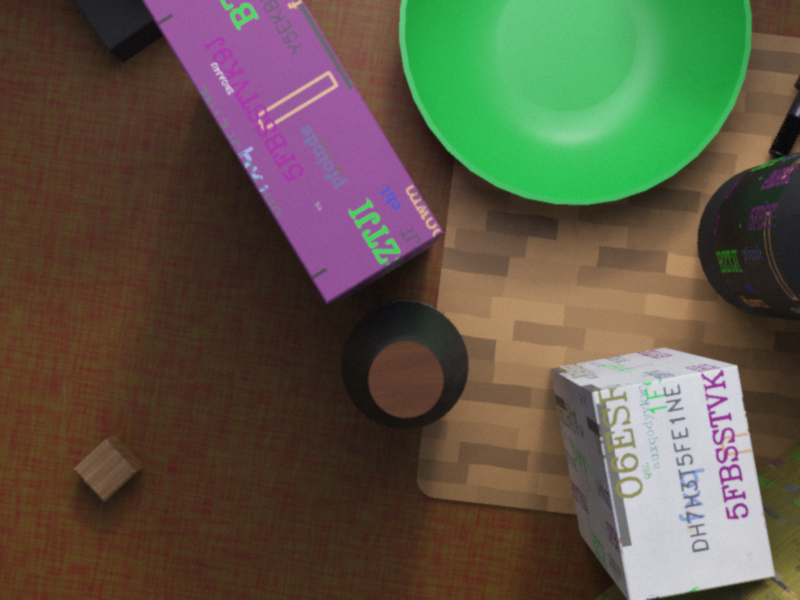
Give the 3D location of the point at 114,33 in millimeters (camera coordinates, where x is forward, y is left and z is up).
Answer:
(717, 155, 145)

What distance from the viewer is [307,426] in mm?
761

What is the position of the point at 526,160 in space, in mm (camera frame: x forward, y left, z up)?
(738, -71, 78)

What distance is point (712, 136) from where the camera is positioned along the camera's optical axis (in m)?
0.713

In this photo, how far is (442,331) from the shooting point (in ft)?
1.976

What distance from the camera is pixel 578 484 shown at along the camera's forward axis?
0.720 metres

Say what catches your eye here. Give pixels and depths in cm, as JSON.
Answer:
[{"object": "box", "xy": [663, 471], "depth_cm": 59.3}]

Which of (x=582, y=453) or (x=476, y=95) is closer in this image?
(x=582, y=453)

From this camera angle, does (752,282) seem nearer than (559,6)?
Yes

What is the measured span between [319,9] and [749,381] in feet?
1.072

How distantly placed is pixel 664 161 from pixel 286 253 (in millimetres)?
219

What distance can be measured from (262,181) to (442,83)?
217 millimetres

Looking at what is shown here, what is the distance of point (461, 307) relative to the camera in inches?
29.81

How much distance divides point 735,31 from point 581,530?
0.952 feet

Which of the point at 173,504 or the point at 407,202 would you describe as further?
the point at 173,504

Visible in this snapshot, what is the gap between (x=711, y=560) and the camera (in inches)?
23.38

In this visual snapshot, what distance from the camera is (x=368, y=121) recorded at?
54.6cm

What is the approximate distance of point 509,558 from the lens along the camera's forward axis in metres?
0.762
